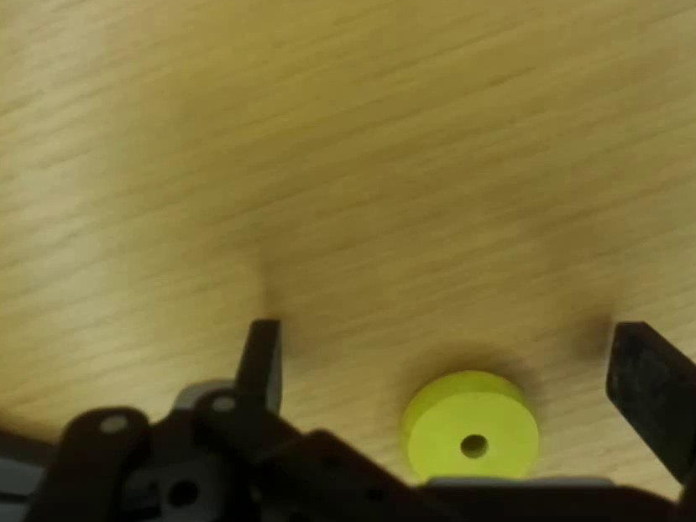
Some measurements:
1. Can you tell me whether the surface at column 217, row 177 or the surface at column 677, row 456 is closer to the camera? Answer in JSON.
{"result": "surface at column 677, row 456"}
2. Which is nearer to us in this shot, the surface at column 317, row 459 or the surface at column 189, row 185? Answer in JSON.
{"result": "surface at column 317, row 459"}
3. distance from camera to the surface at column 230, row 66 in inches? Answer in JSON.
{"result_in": 6}
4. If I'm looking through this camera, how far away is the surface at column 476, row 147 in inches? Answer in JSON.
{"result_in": 6}
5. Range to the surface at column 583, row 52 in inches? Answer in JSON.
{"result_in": 6}
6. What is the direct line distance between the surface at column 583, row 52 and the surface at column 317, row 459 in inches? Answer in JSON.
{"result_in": 4}
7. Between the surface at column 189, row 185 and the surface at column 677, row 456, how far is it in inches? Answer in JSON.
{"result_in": 5}
